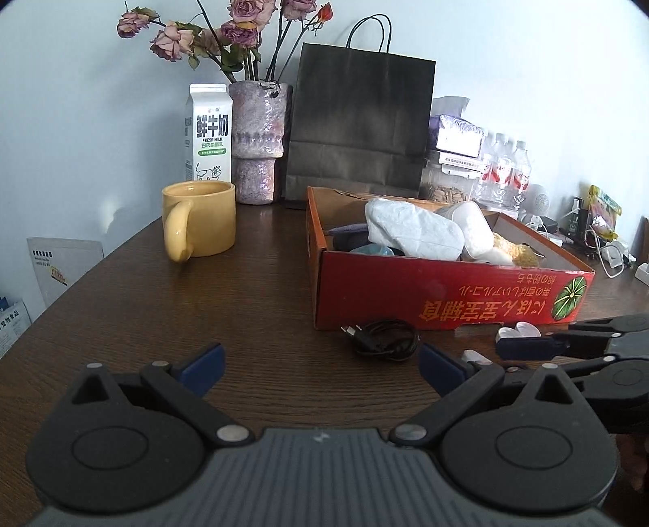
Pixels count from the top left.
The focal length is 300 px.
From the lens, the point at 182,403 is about 68 mm away.
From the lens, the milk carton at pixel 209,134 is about 451 mm away.
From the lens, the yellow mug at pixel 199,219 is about 319 mm away.
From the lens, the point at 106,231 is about 696 mm away.
